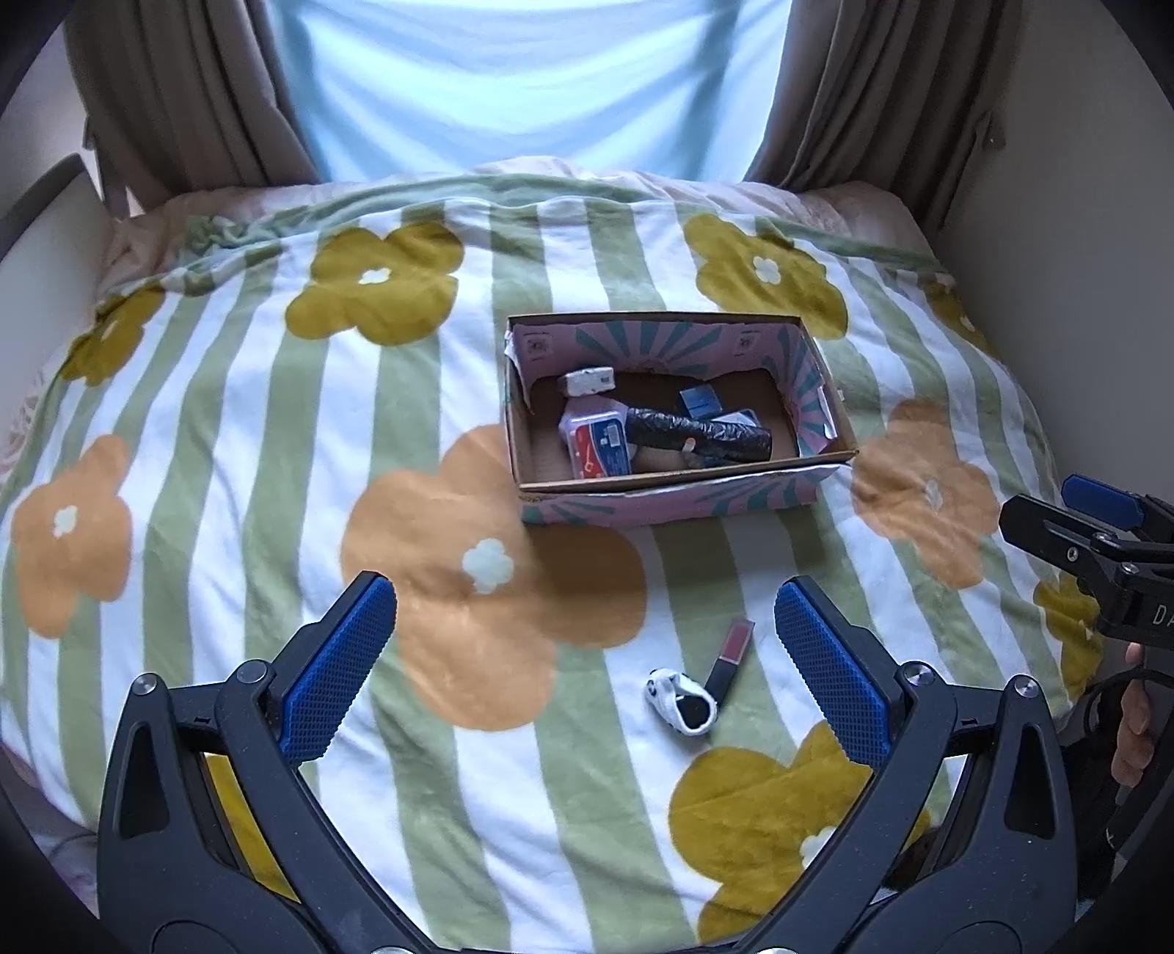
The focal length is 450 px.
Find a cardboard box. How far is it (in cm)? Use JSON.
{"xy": [760, 362], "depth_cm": 50.7}
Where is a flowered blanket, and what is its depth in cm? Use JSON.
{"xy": [275, 419], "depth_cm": 41.6}
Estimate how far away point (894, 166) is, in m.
0.751
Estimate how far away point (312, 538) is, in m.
0.368
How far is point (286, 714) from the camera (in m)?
0.057
